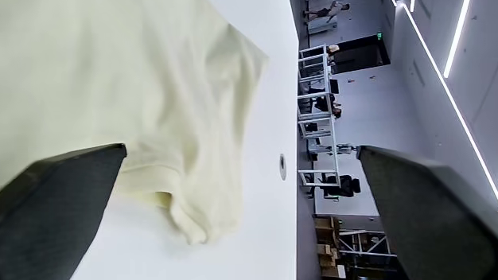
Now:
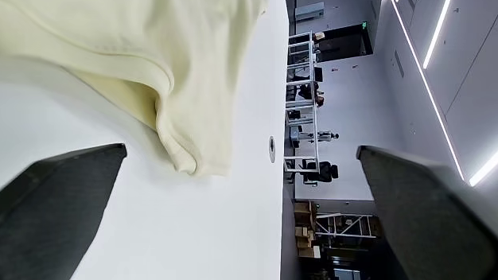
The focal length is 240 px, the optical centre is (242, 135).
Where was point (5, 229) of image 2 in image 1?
on the gripper
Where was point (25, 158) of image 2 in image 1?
hidden
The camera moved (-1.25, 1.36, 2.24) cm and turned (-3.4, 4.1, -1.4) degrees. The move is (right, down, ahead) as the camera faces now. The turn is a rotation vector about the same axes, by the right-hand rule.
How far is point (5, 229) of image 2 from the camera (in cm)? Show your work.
Match in image 1: it moves with the camera, so can't triangulate
Depth by eye ≈ 4.9 cm
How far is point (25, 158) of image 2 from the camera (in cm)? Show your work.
Match in image 1: hidden, so can't triangulate
Depth by eye ≈ 8.6 cm
